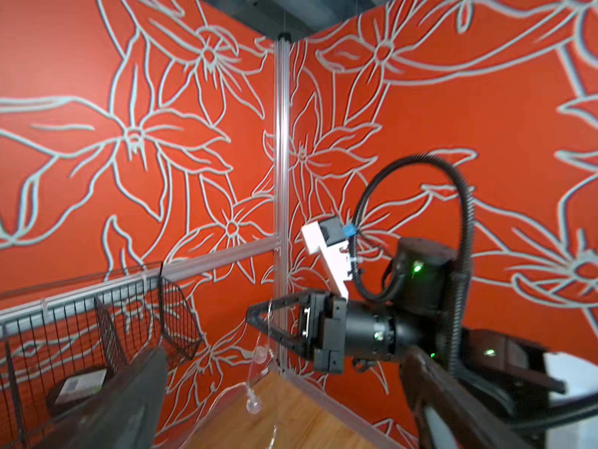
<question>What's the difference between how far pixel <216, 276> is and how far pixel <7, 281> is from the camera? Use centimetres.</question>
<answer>~30.5 centimetres.</answer>
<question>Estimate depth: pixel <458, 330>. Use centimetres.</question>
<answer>~24.3 centimetres.</answer>
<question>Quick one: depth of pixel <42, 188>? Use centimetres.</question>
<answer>~36.6 centimetres.</answer>
